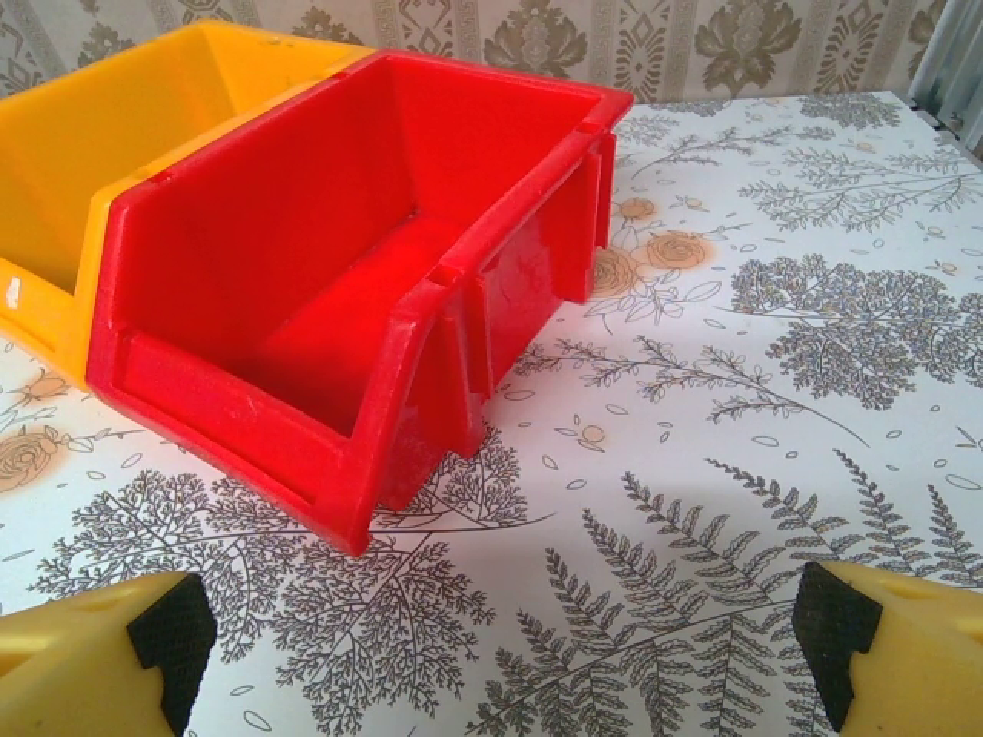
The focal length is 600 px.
Q: If I flick the red bin at pixel 323,287 sideways toward whichever left-or-right border of the image is closest, does it go left or right?
A: left
Q: Does the left side of the frame lie nearer to the red bin at pixel 323,287 than the right side does?
A: yes
Q: Which side of the frame should the arm head for if it wants to touch the yellow bin at pixel 83,137: left or right?
A: left
